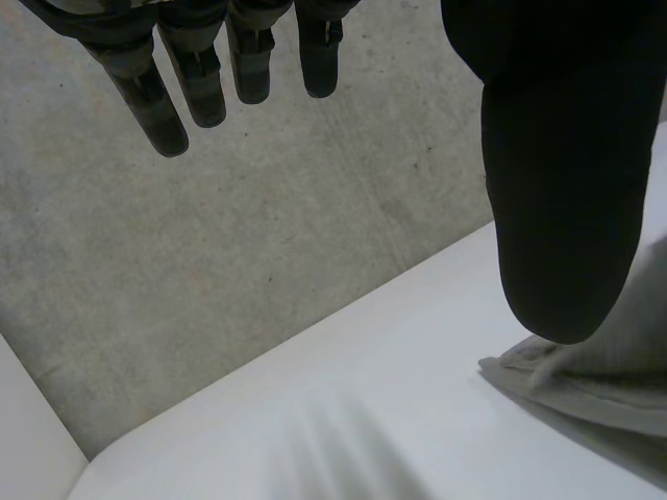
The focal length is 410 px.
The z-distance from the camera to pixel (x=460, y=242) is 71 centimetres.
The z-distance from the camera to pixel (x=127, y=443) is 56 centimetres.
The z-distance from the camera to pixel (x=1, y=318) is 56 centimetres.
